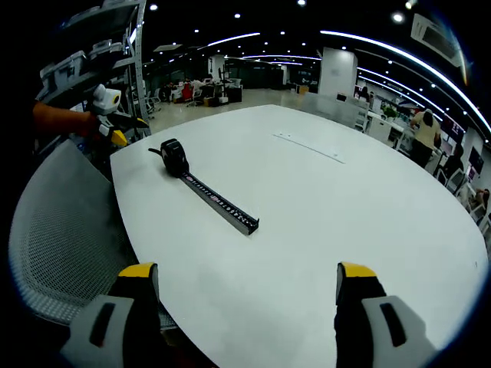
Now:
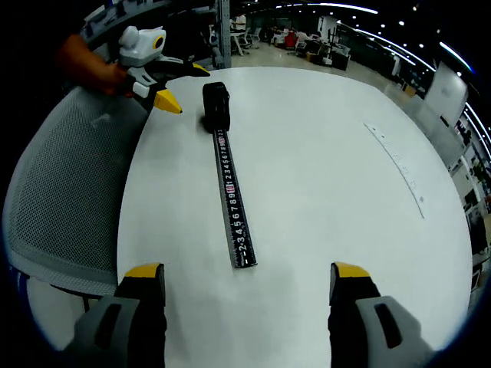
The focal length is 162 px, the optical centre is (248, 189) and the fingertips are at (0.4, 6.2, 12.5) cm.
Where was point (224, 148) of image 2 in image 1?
[194, 181]
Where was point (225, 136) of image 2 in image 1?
[189, 175]
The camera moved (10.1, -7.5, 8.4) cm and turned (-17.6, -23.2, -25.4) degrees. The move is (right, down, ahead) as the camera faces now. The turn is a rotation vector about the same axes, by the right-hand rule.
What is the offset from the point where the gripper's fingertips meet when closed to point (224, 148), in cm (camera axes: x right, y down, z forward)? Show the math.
Same point in image 1: (194, 181)
Lens distortion: small
Without the rotation = (194, 181) rotated by (17.6, 23.2, 25.4) degrees = (279, 122)
Disparity in x = 279 - 224 = 55 px
Pixels from centre = 279 - 248 = 31 px
Depth = (focal length * move right - pixels from centre * move ahead) / disparity = (162 * 10.1 - 31 * 8.4) / 55 = (1636.2 - 260.4) / 55 = 1375.8 / 55 = 25.0 cm
Right of the camera ~ -3.8 cm
Down from the camera ~ -6.6 cm
Offset = (right, down, depth) - fingertips = (-3.8, -6.6, 25.0) - (0.4, 6.2, 12.5) = (-4.2, -12.8, 12.5) cm
Between the fingers? no
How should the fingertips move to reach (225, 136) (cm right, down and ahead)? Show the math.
Same point in image 1: (189, 175)
Lens distortion: small
Without the rotation = (189, 175) rotated by (17.6, 23.2, 25.4) degrees = (277, 114)
Disparity in x = 277 - 225 = 52 px
Pixels from centre = 277 - 248 = 29 px
Depth = (focal length * move right - pixels from centre * move ahead) / disparity = (162 * 10.1 - 29 * 8.4) / 52 = (1636.2 - 243.6) / 52 = 1392.6 / 52 = 26.8 cm
Right of the camera ~ -4.0 cm
Down from the camera ~ -9.3 cm
Offset = (right, down, depth) - fingertips = (-4.0, -9.3, 26.8) - (0.4, 6.2, 12.5) = (-4.4, -15.5, 14.3) cm
Between the fingers? no
